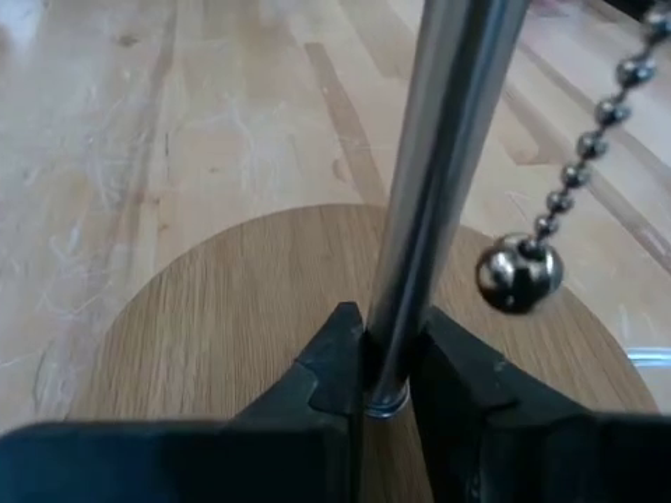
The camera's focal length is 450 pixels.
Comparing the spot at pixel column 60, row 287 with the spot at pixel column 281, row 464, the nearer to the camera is the spot at pixel column 281, row 464.
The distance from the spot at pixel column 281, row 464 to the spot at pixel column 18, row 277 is 182 mm.
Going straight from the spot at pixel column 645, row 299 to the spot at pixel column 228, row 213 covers 179 mm.
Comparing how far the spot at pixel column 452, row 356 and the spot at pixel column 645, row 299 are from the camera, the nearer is the spot at pixel column 452, row 356.
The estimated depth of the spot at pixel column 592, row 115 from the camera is 282 mm.
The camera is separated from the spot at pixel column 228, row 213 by 202 mm.
